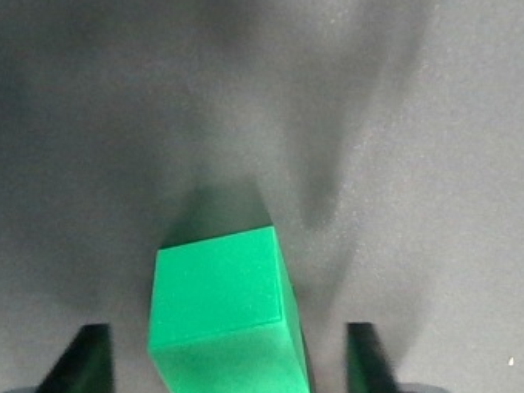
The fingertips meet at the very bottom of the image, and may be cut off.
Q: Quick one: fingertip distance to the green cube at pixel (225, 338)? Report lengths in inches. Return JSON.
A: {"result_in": 1.0}
